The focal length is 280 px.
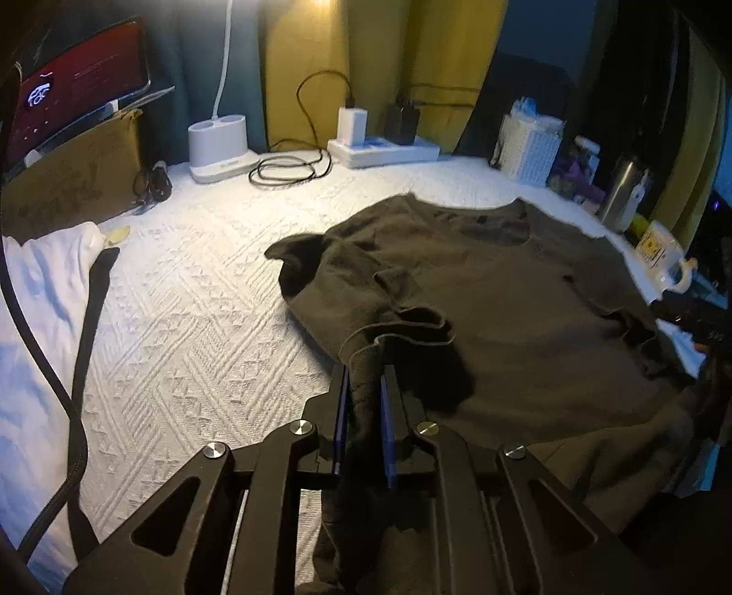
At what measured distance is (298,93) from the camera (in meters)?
0.33

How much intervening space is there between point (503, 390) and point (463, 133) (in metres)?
0.48

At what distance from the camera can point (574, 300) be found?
23.2 centimetres

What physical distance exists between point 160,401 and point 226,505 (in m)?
0.13

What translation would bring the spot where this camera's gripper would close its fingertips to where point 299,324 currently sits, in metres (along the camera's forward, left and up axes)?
(0.061, 0.044, 0.020)

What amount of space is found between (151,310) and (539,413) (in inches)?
11.76

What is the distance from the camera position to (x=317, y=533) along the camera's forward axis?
106 millimetres

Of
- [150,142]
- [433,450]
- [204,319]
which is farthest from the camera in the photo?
[150,142]

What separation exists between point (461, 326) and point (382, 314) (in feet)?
0.24

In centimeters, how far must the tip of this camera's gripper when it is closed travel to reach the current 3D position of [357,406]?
2.7

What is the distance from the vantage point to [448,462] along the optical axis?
0.205 ft

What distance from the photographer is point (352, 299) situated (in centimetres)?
16.6

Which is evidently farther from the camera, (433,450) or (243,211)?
(243,211)

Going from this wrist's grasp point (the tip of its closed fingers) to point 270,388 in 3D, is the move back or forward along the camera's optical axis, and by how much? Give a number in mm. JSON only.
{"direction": "forward", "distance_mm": 28}

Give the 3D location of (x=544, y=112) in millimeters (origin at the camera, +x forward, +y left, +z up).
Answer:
(351, -339, 355)

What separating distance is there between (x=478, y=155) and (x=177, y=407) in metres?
0.62

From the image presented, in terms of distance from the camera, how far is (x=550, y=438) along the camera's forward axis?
5.60 inches

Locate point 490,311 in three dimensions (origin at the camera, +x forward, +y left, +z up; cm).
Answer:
(21.1, -10.2, -0.7)

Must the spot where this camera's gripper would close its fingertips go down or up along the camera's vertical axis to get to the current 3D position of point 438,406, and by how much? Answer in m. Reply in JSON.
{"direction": "down", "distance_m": 0.026}

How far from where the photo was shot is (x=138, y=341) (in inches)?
6.24

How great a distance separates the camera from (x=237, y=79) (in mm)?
275

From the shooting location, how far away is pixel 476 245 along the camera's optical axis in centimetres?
26.9

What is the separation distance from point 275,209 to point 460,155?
40.2cm

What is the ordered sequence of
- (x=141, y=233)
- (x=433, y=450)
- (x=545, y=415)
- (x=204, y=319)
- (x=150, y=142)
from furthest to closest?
(x=150, y=142) > (x=141, y=233) > (x=204, y=319) > (x=545, y=415) > (x=433, y=450)

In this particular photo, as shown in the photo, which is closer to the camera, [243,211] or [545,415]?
[545,415]

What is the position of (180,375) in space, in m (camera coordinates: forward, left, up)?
(0.151, 0.118, -0.047)

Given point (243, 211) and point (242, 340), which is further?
point (243, 211)
